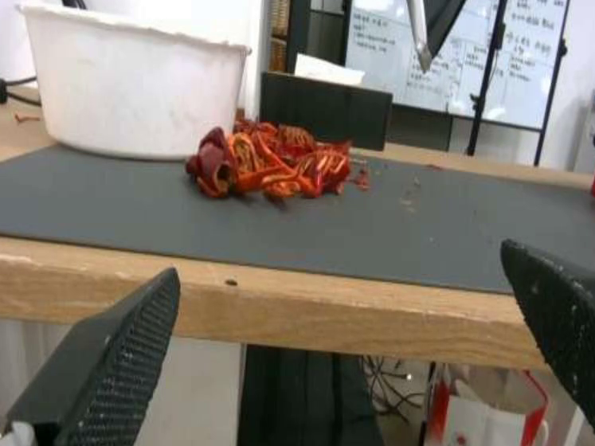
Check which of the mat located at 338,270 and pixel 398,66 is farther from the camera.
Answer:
pixel 398,66
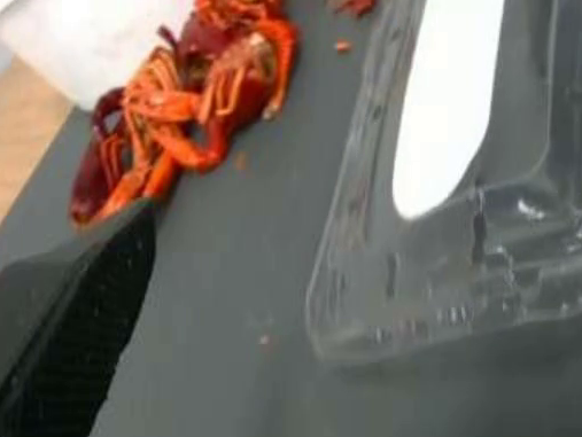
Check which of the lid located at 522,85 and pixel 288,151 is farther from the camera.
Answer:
pixel 288,151
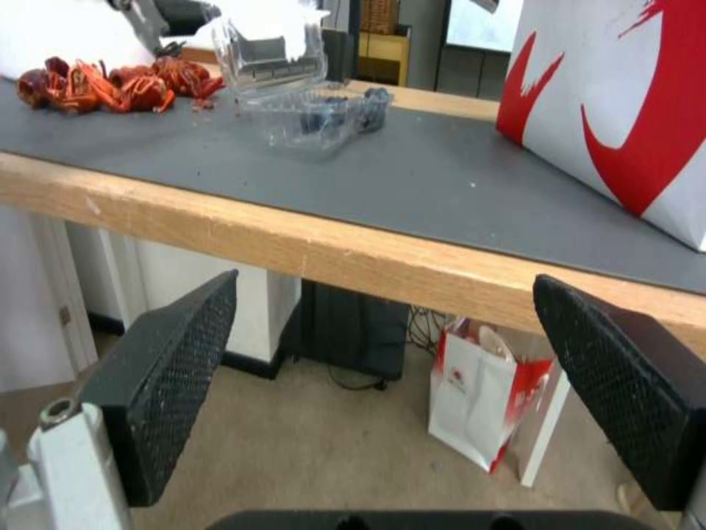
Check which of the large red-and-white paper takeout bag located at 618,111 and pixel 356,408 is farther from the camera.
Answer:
pixel 356,408
